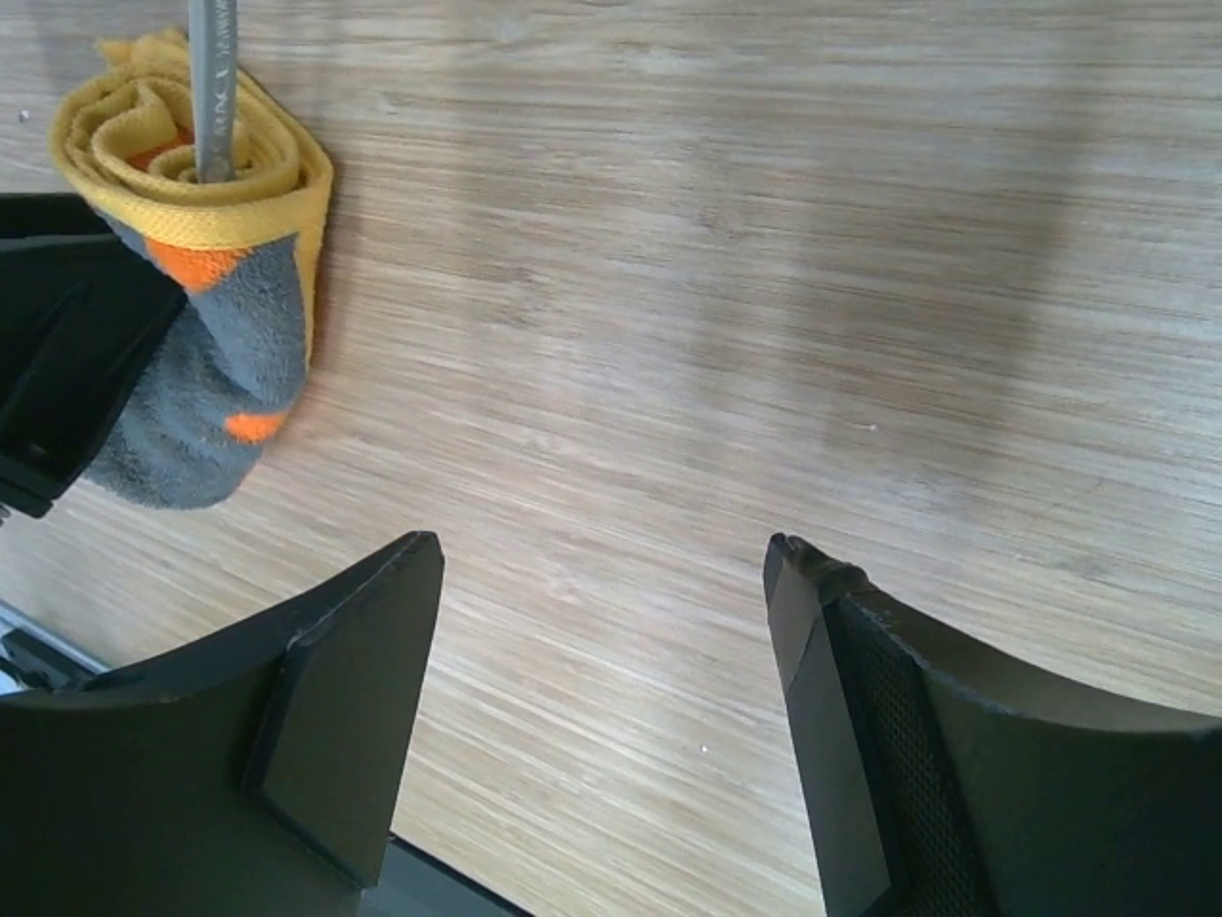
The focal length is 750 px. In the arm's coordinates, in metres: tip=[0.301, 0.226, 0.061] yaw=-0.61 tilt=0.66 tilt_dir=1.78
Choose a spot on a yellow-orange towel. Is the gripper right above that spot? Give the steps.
Yellow-orange towel: pixel (239, 239)
Where the gripper would land: (696, 459)
Error right in the image: about -0.104 m
Error up in the image: about 0.051 m
Image right, in the arm's axes = (cos(yaw), sin(yaw)) = (cos(-0.61), sin(-0.61)) = (0.820, -0.573)
Image up, in the arm's axes = (-sin(yaw), cos(yaw)) = (0.573, 0.820)
Move = error right * image right + error up * image up = -0.104 * (0.820, -0.573) + 0.051 * (0.573, 0.820) = (-0.056, 0.101) m
New position = tip + move = (0.301, 0.226) + (-0.056, 0.101) = (0.245, 0.327) m
Length of the move = sqrt((-0.056)^2 + 0.101^2) = 0.115 m
Lined up (within 0.02 m)? 0.115 >= 0.02, so no
